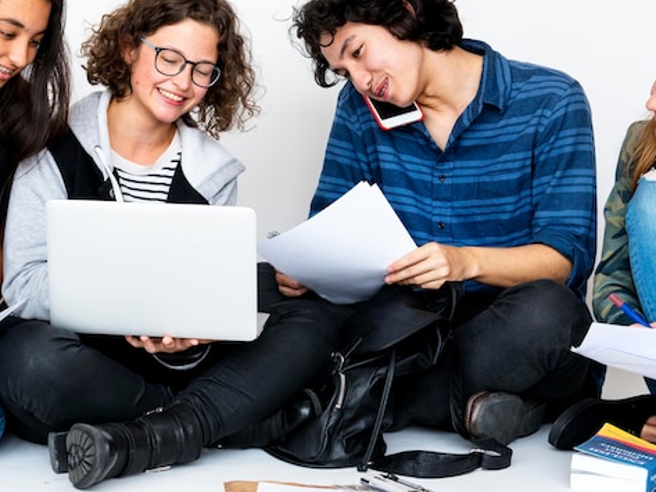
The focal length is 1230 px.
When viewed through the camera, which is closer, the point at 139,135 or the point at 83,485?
the point at 83,485

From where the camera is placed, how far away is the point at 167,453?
2.22 metres

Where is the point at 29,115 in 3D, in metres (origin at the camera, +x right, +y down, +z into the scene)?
(-0.61, -0.27, 2.50)

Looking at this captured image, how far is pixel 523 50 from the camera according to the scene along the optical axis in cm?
354

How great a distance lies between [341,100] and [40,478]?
114 cm

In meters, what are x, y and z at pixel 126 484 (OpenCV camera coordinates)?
(-0.36, 0.42, 2.18)

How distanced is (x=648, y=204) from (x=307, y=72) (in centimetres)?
137

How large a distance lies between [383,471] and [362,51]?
90cm

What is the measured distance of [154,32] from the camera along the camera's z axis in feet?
8.39

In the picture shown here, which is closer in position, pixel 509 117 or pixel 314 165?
pixel 509 117

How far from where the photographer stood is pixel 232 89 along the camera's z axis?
8.76ft

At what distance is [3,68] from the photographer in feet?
7.86

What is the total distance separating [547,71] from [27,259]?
1191 mm

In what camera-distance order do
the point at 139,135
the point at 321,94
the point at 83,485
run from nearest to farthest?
the point at 83,485
the point at 139,135
the point at 321,94

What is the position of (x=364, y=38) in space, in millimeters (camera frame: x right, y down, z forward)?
(77, -447, 2629)

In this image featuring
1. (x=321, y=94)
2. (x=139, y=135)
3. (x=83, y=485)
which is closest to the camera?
(x=83, y=485)

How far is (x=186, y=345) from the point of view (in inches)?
90.0

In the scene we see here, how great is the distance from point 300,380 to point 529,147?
0.73 meters

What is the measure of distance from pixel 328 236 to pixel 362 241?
7cm

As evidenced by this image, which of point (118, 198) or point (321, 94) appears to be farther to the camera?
point (321, 94)

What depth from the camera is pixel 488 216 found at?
8.76ft

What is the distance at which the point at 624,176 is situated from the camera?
2566 millimetres

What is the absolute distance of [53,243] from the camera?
2167mm
